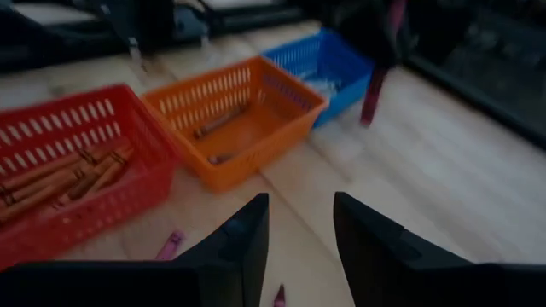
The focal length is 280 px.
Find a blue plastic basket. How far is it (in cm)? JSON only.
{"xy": [328, 63], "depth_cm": 43.2}
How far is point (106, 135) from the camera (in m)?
0.26
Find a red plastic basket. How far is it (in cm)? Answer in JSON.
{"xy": [60, 184], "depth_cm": 22.6}
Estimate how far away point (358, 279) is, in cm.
8.1
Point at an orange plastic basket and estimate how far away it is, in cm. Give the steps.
Position in the image: (235, 119)
Opposite edges: (215, 70), (274, 158)
Size in pixels = sqrt((274 - 215)**2 + (158 - 70)**2) = 106 px
True size ~ 11.5 cm
Depth = focal length * true size / size in pixels = 280 * 11.5 / 106 = 30.4 cm
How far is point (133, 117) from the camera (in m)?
0.25
